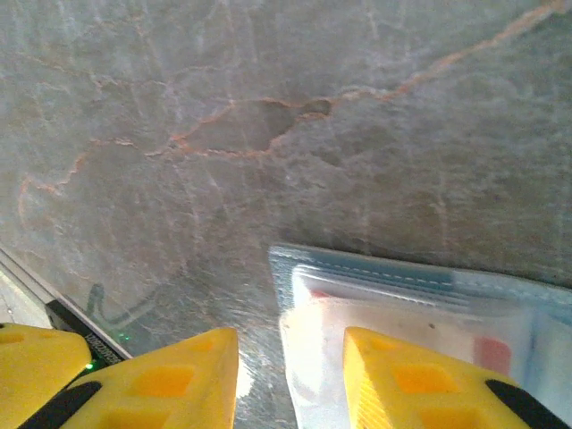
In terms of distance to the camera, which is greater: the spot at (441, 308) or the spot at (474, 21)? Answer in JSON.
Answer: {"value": "spot at (441, 308)"}
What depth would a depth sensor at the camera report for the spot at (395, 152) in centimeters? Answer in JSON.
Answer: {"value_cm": 8.9}
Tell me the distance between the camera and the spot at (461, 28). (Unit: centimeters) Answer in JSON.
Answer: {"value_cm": 7.1}
